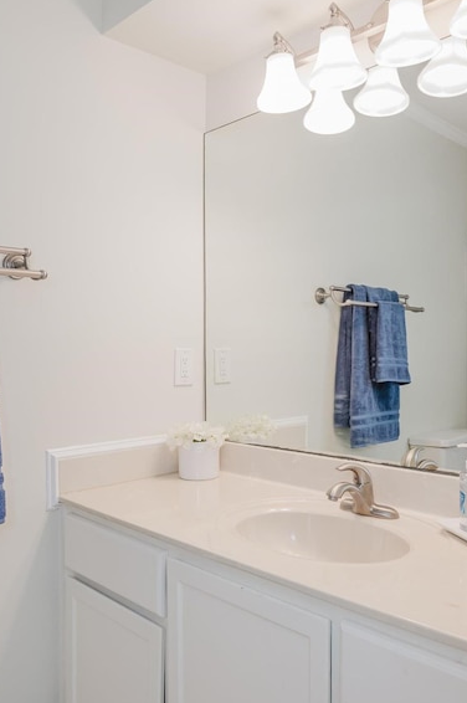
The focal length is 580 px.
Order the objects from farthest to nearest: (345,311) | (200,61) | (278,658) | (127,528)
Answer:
1. (200,61)
2. (345,311)
3. (127,528)
4. (278,658)

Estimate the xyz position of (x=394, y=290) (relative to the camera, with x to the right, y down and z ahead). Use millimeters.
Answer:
(437, -163, 1565)

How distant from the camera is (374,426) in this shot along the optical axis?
5.22ft

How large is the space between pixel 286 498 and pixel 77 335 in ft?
2.55

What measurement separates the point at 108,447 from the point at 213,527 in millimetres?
586

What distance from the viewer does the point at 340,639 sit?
919 mm

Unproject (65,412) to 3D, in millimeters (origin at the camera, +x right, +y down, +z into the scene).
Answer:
(-494, 185, 1702)

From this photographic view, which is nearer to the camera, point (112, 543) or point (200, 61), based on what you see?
point (112, 543)

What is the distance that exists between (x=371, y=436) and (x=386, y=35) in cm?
100

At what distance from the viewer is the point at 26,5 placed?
5.51 feet

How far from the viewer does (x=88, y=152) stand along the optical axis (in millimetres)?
1785

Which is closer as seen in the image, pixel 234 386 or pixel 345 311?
pixel 345 311

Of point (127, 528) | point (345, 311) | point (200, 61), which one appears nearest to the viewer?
point (127, 528)

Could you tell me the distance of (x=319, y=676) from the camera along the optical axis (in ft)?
3.10

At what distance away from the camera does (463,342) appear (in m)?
1.39

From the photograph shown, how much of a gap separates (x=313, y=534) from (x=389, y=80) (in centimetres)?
118

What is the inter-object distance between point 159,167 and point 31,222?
507 millimetres

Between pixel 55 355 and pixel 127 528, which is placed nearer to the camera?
pixel 127 528

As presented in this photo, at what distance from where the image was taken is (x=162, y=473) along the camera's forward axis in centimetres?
192

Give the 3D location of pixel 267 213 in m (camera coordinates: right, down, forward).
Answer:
(0.11, -0.45, 1.93)

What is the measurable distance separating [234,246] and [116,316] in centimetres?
49

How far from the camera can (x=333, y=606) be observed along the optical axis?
3.07 ft

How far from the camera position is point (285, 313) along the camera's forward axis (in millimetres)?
1875
